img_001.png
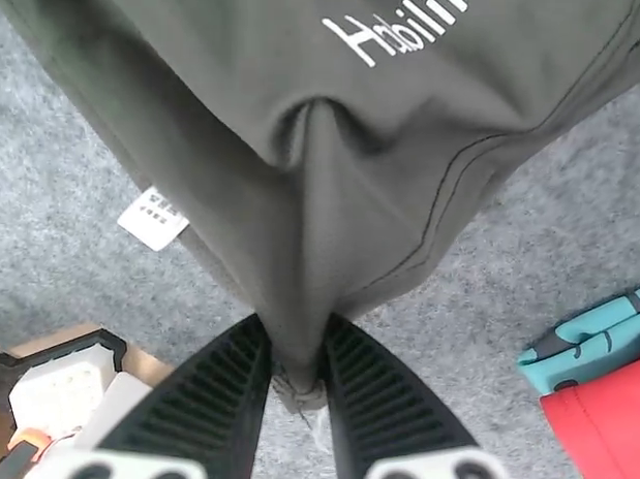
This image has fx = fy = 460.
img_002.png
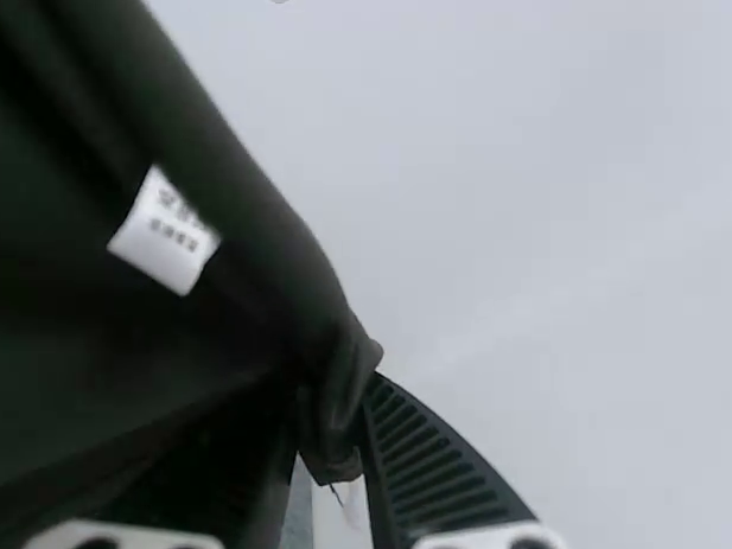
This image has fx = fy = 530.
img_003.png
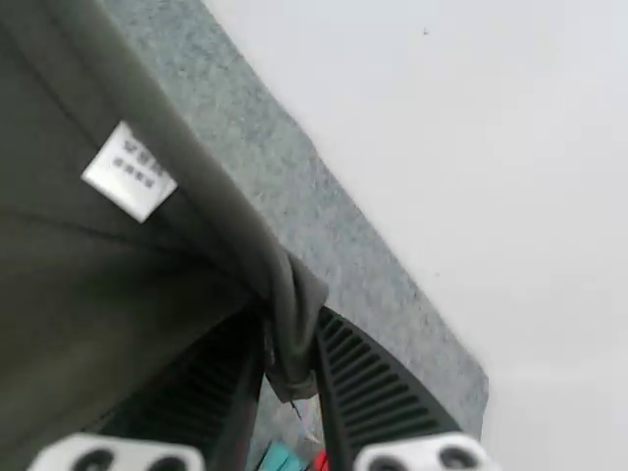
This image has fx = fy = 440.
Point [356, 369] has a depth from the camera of 4.0 inches.
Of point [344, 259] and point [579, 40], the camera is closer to point [579, 40].
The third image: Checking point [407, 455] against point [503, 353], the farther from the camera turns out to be point [503, 353].
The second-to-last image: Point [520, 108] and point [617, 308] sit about 10.1 inches from each other.
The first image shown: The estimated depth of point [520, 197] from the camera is 8.0 inches.
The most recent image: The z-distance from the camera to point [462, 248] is 16.5 inches.
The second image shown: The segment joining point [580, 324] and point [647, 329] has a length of 2.7 inches.
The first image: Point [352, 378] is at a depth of 4.0 inches.
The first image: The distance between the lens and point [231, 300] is 9.3 inches.
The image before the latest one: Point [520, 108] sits 22.6 inches from the camera.
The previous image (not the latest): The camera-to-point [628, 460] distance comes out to 22.3 inches.
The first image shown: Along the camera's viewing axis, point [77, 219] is 8.7 inches out.
